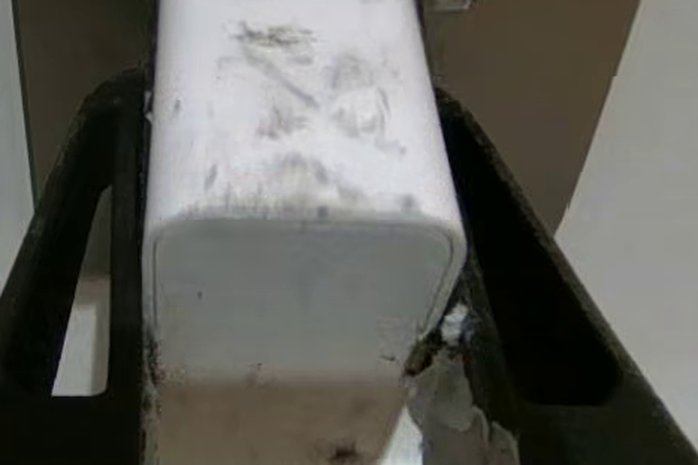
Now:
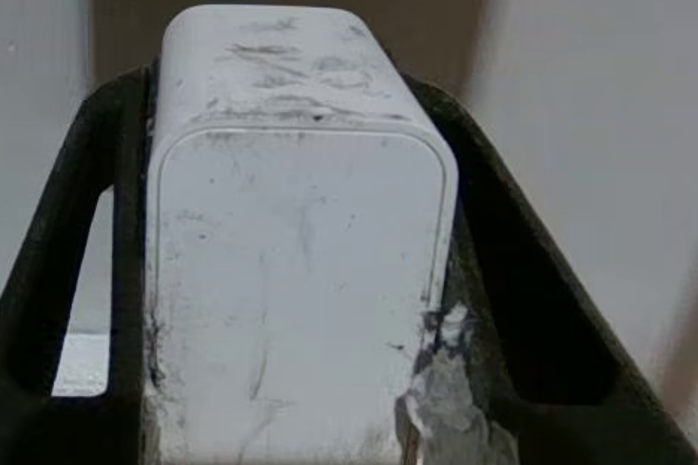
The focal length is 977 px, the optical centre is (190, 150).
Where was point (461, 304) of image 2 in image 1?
on the gripper
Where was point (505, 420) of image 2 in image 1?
on the gripper
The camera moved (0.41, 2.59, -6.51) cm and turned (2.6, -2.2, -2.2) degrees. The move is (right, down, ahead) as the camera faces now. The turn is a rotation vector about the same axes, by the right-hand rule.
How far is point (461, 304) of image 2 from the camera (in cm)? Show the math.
Same point in image 1: it moves with the camera, so can't triangulate
Estimated depth ≈ 9.4 cm
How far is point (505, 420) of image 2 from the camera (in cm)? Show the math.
Same point in image 1: it moves with the camera, so can't triangulate
Estimated depth ≈ 7.9 cm
